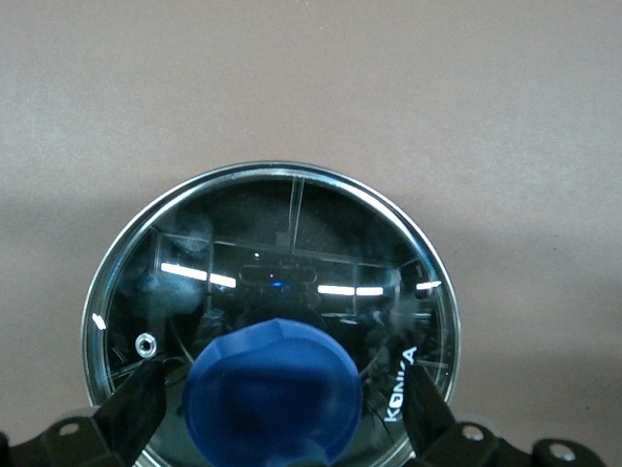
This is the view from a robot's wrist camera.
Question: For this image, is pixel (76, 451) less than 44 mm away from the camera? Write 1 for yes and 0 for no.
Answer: 0

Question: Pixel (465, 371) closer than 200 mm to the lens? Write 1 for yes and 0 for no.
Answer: 0

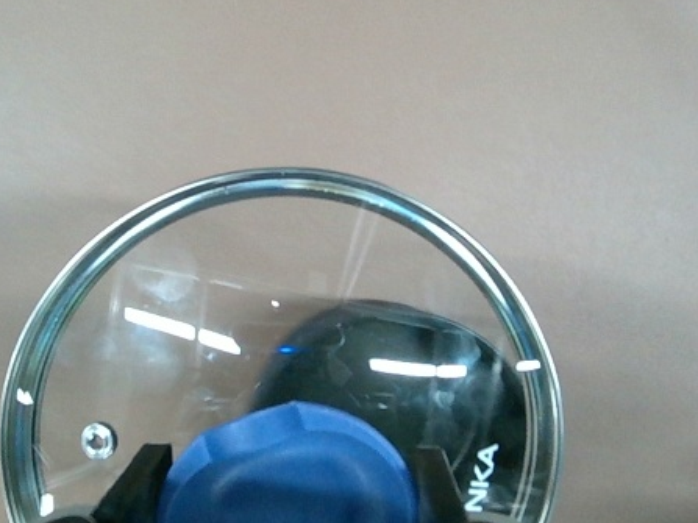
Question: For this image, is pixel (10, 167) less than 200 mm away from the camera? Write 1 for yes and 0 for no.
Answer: 0

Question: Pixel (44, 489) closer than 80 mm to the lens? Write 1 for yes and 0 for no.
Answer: 0

